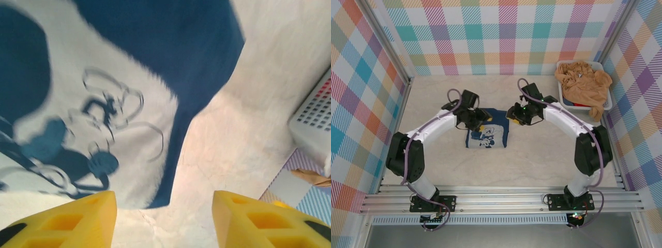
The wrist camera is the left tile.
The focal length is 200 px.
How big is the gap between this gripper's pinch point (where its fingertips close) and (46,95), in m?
0.117

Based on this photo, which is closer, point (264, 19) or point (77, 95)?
point (77, 95)

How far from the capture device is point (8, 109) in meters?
0.134

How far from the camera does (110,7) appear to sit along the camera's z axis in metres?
0.138

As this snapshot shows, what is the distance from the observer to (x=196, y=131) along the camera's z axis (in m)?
0.276

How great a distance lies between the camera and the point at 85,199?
80mm

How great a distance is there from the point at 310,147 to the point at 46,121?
0.469 meters

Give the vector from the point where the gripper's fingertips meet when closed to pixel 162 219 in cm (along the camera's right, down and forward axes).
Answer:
(-0.1, 12.2, 24.2)

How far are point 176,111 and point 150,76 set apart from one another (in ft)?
0.175

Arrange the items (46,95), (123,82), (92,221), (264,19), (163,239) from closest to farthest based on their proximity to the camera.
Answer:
(92,221)
(46,95)
(123,82)
(264,19)
(163,239)

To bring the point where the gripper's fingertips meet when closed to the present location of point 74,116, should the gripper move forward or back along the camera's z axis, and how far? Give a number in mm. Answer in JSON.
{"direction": "forward", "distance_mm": 76}

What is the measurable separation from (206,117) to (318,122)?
28.0 cm

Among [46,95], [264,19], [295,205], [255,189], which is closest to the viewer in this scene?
[46,95]

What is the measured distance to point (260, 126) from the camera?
15.12 inches

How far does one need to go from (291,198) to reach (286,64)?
477 mm

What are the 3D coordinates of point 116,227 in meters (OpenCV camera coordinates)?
(-0.062, 0.140, 0.273)

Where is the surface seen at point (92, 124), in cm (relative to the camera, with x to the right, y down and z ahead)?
(-6.2, 0.0, 18.0)

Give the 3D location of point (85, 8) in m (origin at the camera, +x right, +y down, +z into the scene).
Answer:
(-0.051, -0.077, 0.134)

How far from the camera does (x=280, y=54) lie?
12.12 inches

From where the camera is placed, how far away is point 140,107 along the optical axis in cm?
19.9

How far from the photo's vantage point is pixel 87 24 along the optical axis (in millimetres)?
141

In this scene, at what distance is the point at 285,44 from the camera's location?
304 millimetres

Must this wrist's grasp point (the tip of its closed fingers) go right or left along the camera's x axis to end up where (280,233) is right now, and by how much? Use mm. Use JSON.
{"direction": "right", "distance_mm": 33}

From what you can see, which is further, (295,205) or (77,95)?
(295,205)

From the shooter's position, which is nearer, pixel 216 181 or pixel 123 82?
pixel 123 82

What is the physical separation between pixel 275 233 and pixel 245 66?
0.255 m

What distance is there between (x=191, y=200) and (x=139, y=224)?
0.105m
